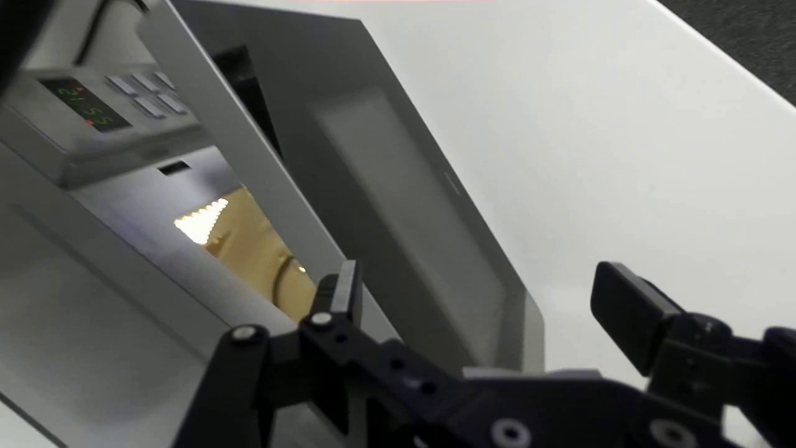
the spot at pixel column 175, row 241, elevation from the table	24 cm
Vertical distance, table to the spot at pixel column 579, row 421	37 cm
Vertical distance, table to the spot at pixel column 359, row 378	37 cm
